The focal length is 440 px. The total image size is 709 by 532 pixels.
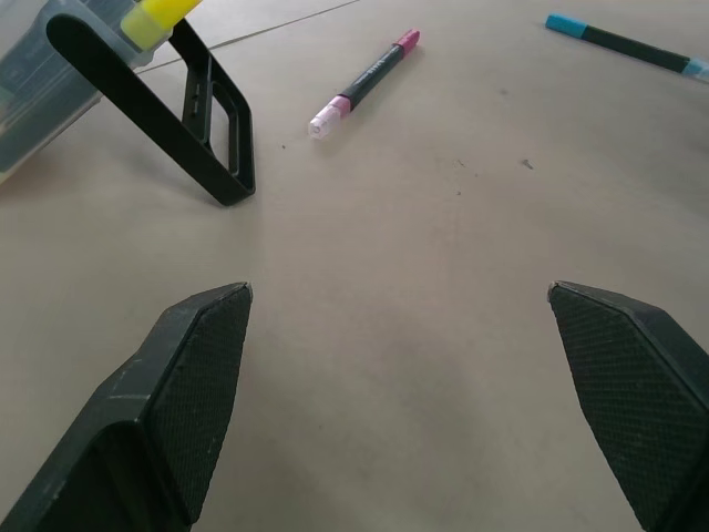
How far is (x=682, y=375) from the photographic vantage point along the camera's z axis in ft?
0.20

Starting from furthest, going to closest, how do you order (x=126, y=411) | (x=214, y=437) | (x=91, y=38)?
(x=91, y=38), (x=214, y=437), (x=126, y=411)

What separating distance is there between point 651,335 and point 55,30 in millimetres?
176

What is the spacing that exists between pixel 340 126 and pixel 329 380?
5.84 inches

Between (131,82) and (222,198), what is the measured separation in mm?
57

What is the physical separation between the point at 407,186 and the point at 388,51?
11.8 centimetres

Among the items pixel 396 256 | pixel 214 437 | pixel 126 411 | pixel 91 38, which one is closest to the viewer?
pixel 126 411

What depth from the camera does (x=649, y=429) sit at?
68 mm

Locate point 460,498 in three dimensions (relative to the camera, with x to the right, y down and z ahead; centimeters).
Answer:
(3.1, 6.8, 12.7)

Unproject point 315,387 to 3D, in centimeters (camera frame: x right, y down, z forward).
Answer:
(-1.3, 4.0, 14.6)

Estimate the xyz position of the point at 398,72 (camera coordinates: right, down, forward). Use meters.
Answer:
(0.029, -0.127, 0.283)

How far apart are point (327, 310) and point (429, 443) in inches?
2.34

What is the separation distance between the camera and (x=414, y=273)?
0.589 ft

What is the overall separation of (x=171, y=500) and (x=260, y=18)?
33.5 cm

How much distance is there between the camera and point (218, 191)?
7.40 inches

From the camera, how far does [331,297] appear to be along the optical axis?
17.0 centimetres

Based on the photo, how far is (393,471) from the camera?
5.18 inches

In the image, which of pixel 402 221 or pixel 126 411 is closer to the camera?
pixel 126 411

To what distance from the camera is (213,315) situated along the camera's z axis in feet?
0.26

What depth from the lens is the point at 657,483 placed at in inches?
2.59

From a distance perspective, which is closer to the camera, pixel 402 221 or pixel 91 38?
pixel 91 38

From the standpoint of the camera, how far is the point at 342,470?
0.13 meters

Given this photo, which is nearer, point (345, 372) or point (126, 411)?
point (126, 411)
